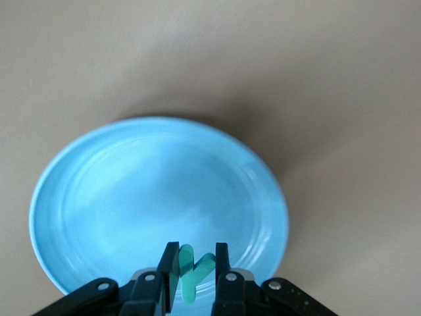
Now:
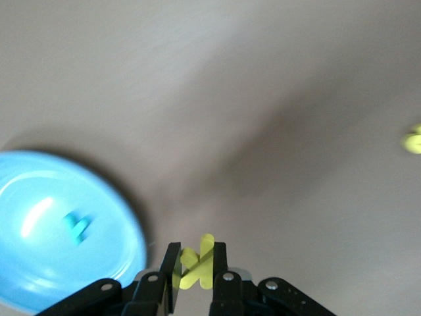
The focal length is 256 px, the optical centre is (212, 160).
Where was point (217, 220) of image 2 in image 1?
[359, 217]
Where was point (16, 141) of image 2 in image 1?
[147, 104]
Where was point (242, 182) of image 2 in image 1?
[399, 176]
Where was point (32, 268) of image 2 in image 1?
[124, 268]
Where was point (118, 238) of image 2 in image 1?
[247, 235]
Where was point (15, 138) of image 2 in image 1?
[148, 99]
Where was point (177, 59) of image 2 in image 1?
[382, 24]
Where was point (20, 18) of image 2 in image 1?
out of view
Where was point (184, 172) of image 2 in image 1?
[343, 161]
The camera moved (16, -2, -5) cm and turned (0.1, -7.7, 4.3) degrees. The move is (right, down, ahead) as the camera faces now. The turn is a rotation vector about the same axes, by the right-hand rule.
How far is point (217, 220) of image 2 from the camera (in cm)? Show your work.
Same point in image 1: (359, 217)
Lens distortion: small
With the camera's turn undone = (359, 217) rotated by (-0.1, 7.7, -4.3) degrees = (413, 209)
Disparity in x = 413 - 217 = 196 px
Pixels from centre = 413 - 212 = 201 px
Depth = (focal length * move right - pixels from centre * move ahead) / disparity = (256 * 16 - 201 * (-5)) / 196 = (4096 - (-1005)) / 196 = 5101 / 196 = 26.0 cm
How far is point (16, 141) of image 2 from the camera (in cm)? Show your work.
Same point in image 1: (147, 104)
Lens distortion: small
With the camera's turn undone = (147, 104) rotated by (-0.1, 7.7, -4.3) degrees = (179, 110)
Disparity in x = 179 - 16 = 163 px
Pixels from centre = 179 - 212 = -33 px
Depth = (focal length * move right - pixels from centre * move ahead) / disparity = (256 * 16 - (-33) * (-5)) / 163 = (4096 - 165) / 163 = 3931 / 163 = 24.1 cm
